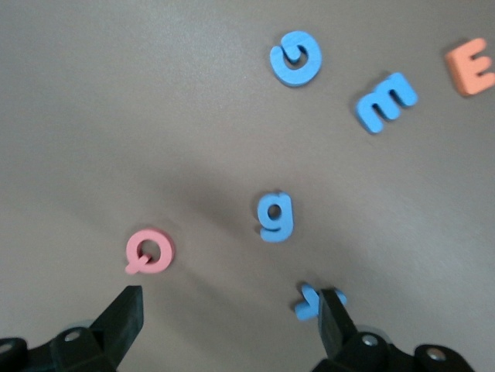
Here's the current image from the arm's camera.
Which border of the frame, right or left, lies furthest from the orange letter at (466, 67)?
=> left
Splitting the image down the middle, would the right piece hold more or less of the blue letter at (396, 88) than the left piece?
=> more
To back off from the orange letter at (466, 67), should the gripper head right or left in the camera's view?
=> left
